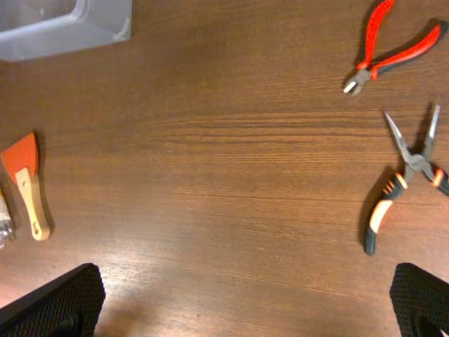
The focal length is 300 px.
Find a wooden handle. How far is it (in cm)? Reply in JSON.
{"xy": [28, 185], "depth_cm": 52.8}
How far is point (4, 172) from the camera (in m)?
0.580
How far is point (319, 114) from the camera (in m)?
0.353
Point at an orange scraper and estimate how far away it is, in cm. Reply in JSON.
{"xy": [20, 155], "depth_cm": 54.0}
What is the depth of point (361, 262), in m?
0.336
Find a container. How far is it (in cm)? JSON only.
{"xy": [22, 38], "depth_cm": 42.7}
